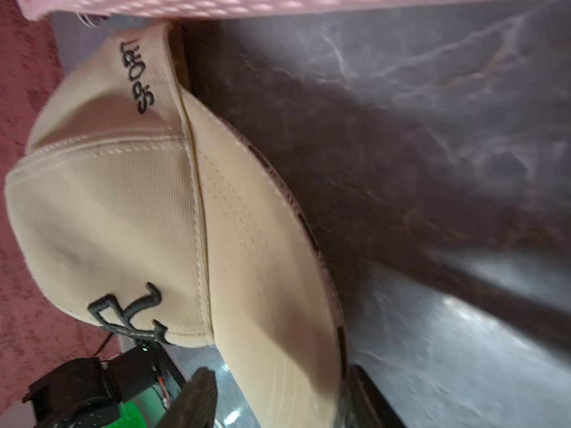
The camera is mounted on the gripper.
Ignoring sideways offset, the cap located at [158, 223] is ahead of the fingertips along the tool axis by 72 millimeters.
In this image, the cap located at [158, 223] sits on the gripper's left.
